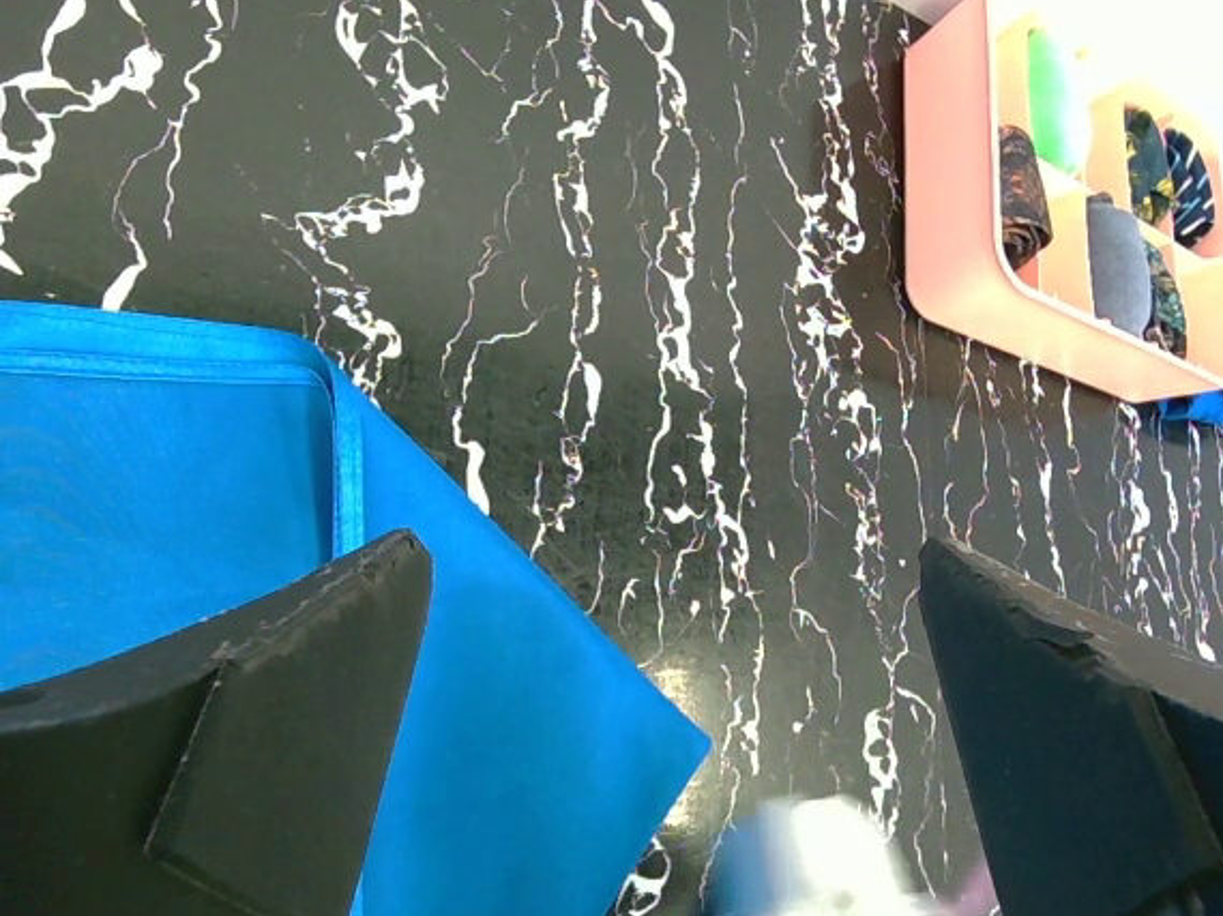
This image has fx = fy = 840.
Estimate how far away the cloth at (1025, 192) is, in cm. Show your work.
True size ~ 8.0 cm
Edges: (1023, 131), (1028, 259)
Apparent size = sqrt((1028 - 1023)**2 + (259 - 131)**2) = 128 px
Distance from the camera = focal length * true size / apparent size = 840 * 8.0 / 128 = 52.5 cm
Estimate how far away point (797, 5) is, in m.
0.56
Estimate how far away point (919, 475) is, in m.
0.54
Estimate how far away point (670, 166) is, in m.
0.47
